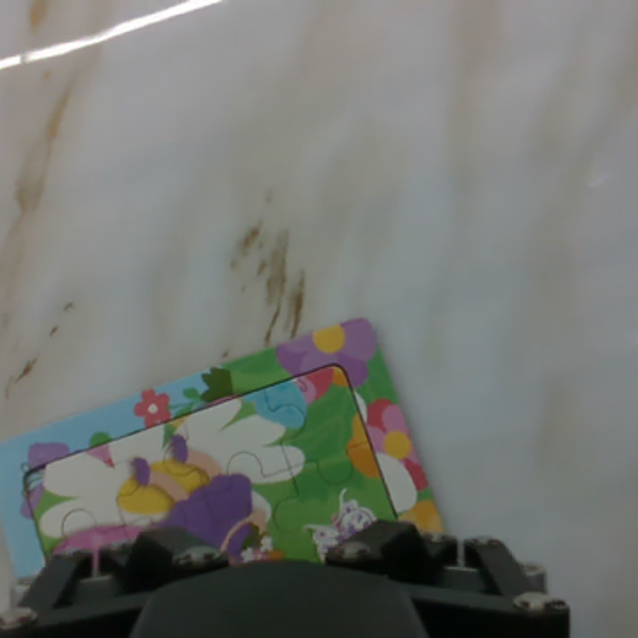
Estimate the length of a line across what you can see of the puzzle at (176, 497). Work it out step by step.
Real span ~ 14.7 cm
Endpoints: (10, 553), (404, 422)
Span in the image = sqrt((404 - 10)**2 + (553 - 422)**2) = 415 px
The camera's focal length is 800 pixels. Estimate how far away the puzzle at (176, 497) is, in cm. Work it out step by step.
Depth = focal length * real span / span in the image = 800 * 14.7 / 415 = 28.3 cm
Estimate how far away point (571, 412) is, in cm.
28.0
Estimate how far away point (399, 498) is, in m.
0.28
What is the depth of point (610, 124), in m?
0.29
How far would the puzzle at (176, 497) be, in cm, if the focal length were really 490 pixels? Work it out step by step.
Depth = focal length * real span / span in the image = 490 * 14.7 / 415 = 17.4 cm
